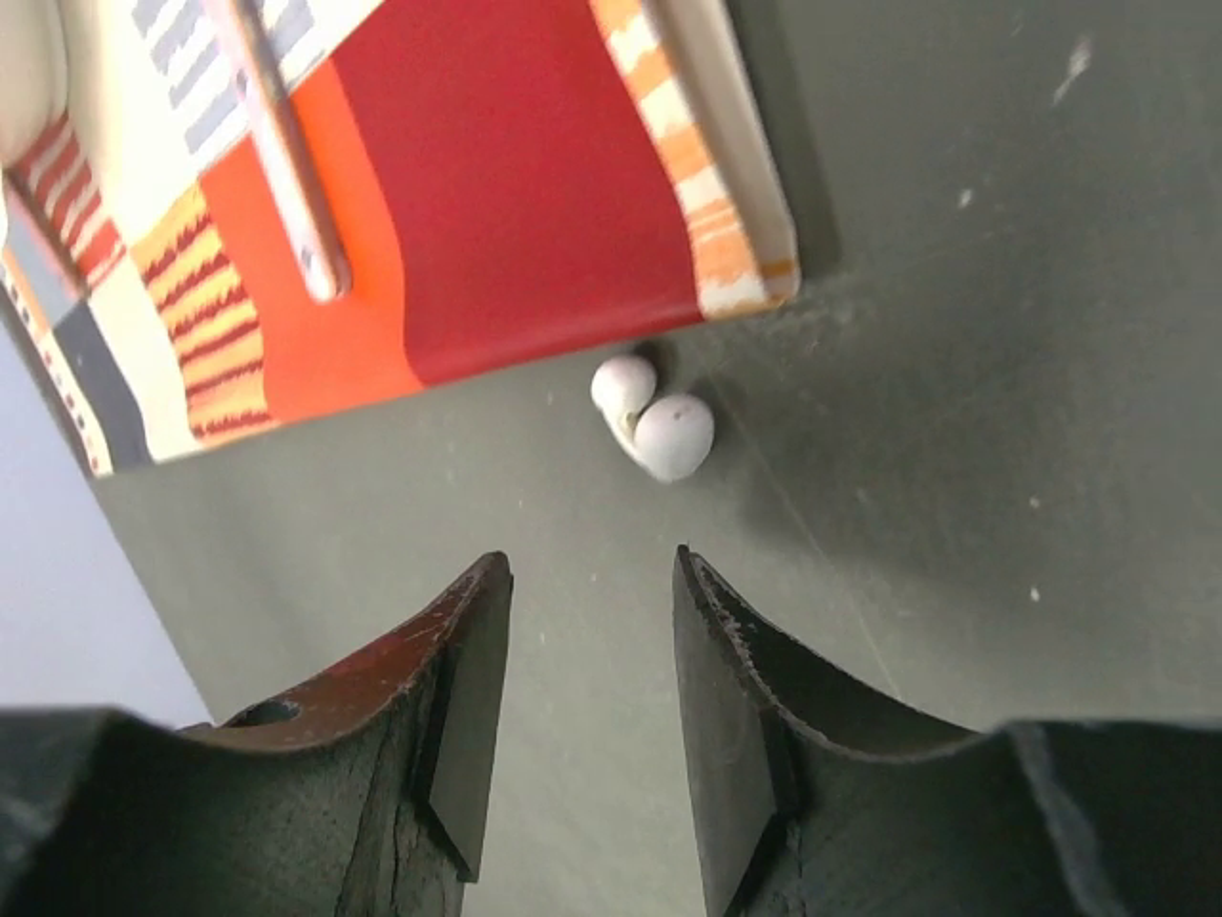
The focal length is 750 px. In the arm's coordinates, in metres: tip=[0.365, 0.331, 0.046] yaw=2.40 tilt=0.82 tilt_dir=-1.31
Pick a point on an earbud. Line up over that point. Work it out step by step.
Earbud: pixel (663, 434)
Spot straight below the gripper: (675, 514)
Offset right in the picture ~ 0.004 m
Offset up in the picture ~ 0.025 m
Picture right, in the arm's axes = (cos(yaw), sin(yaw)) = (cos(2.40), sin(2.40)) = (-0.737, 0.675)
Picture up, in the arm's axes = (-sin(yaw), cos(yaw)) = (-0.675, -0.737)
Move = offset right * picture right + offset up * picture up = 0.004 * (-0.737, 0.675) + 0.025 * (-0.675, -0.737) = (-0.020, -0.016) m
New position = tip + move = (0.365, 0.331) + (-0.020, -0.016) = (0.345, 0.315) m
Length of the move = sqrt((-0.020)**2 + (-0.016)**2) = 0.026 m
Lined up before moving (within 0.02 m)? 0.026 >= 0.02, so no
